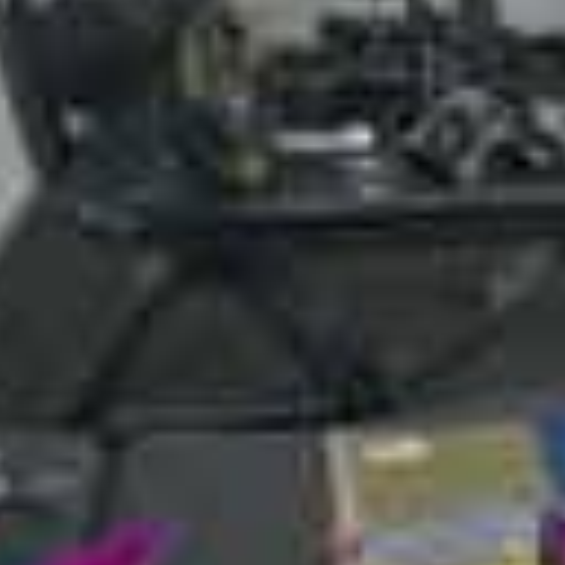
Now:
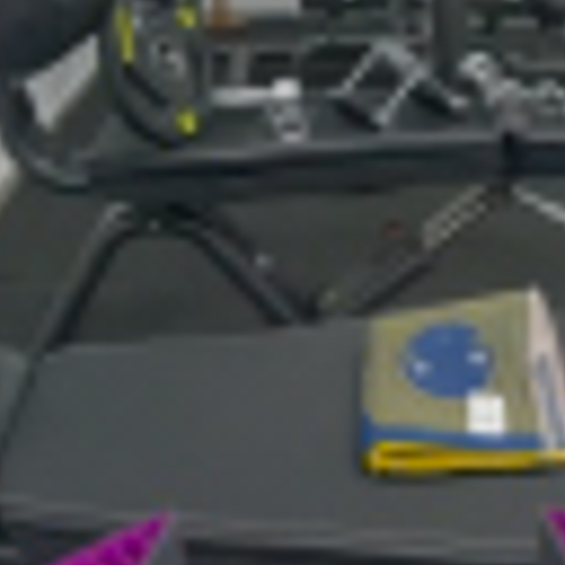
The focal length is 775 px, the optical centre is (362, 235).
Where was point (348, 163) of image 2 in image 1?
[429, 219]
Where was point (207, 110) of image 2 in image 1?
[272, 156]
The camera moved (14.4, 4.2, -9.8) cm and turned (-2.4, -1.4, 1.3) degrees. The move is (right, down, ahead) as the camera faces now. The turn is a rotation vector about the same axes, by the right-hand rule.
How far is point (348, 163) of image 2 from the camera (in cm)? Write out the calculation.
Same point in image 1: (429, 219)
Lens distortion: small
Corrected for the turn = (429, 219) rotated by (2.4, 1.4, -1.3) degrees = (448, 185)
Disparity in x = 448 − 348 = 100 px
Pixels from centre = 448 − 362 = 86 px
Depth = (focal length × move right − pixels from centre × move ahead) ÷ disparity = (775 × 14.4 − 86 × (-9.8)) ÷ 100 = (11160 − (-842.8)) ÷ 100 = 12002.8 ÷ 100 = 120.0 cm
